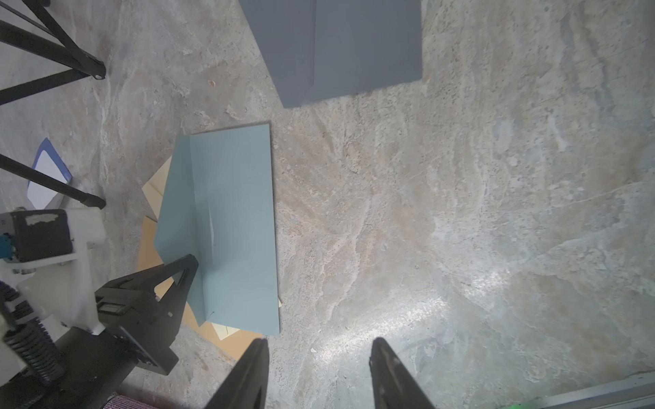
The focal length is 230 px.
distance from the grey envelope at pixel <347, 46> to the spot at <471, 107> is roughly 11.7 centimetres
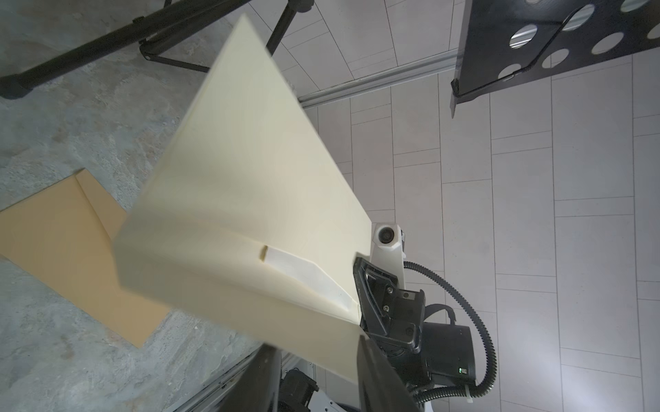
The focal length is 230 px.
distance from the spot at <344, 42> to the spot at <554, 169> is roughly 59.2 centimetres
